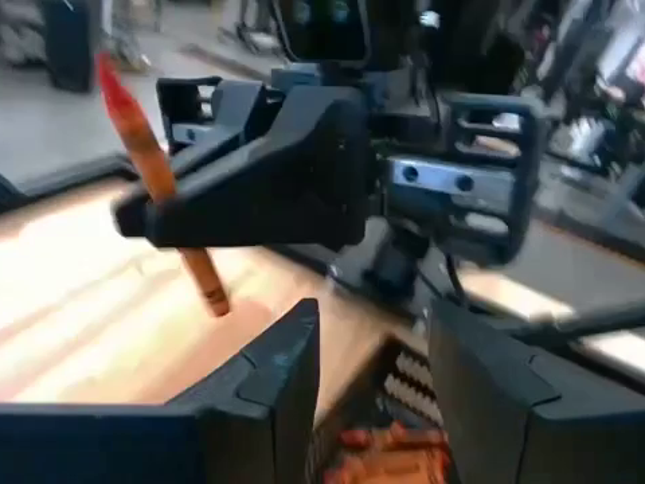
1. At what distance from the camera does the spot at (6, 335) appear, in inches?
12.8 inches
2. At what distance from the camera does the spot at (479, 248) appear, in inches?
6.1 inches
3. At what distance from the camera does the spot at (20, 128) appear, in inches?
95.2 inches
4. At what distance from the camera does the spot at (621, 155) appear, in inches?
49.9 inches
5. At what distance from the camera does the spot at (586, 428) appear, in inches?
1.9 inches
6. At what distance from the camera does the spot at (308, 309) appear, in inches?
3.8 inches
